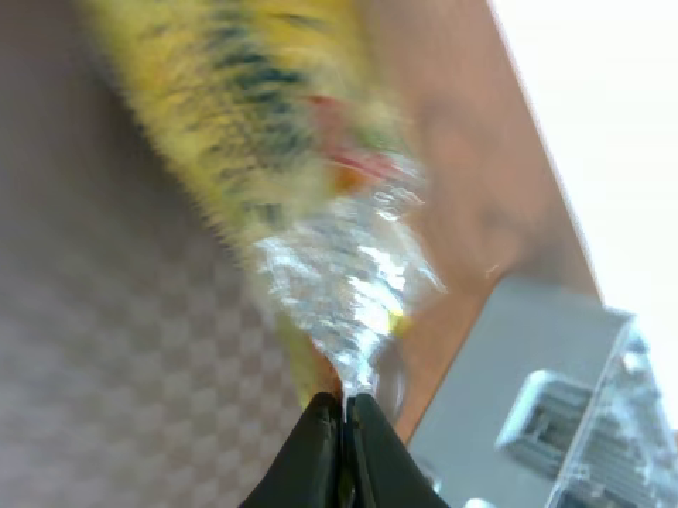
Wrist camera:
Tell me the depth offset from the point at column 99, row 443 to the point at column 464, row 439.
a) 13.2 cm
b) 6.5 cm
a
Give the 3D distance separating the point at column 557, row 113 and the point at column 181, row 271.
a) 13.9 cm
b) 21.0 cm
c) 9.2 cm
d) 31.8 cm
d
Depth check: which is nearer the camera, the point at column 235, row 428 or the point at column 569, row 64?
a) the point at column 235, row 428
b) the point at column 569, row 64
a
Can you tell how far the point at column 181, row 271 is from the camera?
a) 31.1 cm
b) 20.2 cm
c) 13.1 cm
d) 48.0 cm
b
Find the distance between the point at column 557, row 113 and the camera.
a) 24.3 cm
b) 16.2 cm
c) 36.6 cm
c
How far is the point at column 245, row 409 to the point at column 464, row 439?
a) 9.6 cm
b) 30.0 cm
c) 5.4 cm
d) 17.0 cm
d
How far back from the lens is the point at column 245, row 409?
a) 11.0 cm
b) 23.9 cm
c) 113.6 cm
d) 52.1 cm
b
